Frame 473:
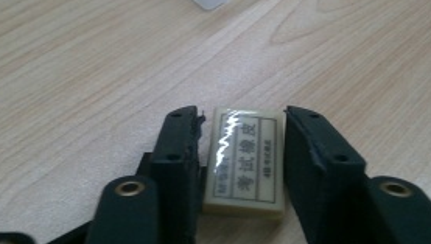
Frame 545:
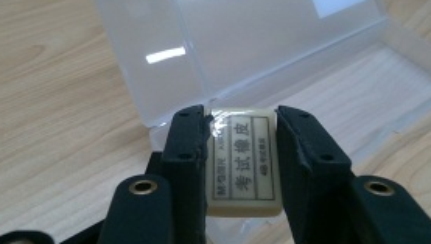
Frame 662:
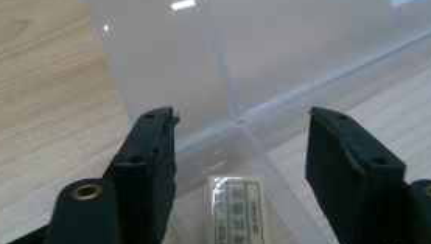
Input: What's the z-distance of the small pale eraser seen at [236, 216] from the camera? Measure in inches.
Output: 5.5 inches
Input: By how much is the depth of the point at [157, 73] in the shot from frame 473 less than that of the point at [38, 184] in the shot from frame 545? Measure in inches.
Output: 1.7 inches
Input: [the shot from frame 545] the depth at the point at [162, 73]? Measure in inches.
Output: 7.1 inches
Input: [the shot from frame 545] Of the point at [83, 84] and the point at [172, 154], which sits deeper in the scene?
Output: the point at [83, 84]
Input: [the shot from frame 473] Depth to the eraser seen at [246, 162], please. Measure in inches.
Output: 3.6 inches
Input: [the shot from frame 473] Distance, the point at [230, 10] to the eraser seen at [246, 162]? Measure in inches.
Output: 3.2 inches
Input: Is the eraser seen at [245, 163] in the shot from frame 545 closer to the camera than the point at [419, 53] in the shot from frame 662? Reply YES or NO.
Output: YES
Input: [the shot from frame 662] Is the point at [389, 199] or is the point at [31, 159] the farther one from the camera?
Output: the point at [31, 159]
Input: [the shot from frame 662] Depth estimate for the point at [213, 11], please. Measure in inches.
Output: 5.2 inches
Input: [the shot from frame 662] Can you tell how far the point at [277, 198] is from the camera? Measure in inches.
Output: 5.7 inches
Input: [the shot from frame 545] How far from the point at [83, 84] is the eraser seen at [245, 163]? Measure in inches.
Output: 6.3 inches
